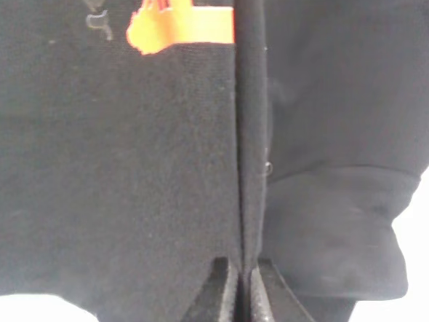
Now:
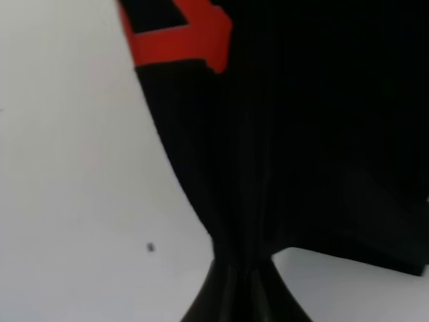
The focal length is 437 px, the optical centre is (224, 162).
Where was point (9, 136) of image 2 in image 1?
out of view
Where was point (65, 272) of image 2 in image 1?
out of view
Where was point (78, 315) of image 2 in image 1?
out of view
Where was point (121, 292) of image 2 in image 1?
out of view
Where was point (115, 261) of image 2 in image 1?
out of view
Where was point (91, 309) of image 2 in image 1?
out of view
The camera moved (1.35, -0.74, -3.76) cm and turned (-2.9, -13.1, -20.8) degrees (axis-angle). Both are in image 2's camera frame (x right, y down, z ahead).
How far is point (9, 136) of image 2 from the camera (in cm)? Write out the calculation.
In image 1: out of view, so can't triangulate
Estimated depth ≈ 26.7 cm
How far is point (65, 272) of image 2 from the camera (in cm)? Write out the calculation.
In image 1: out of view, so can't triangulate
Estimated depth ≈ 30.1 cm
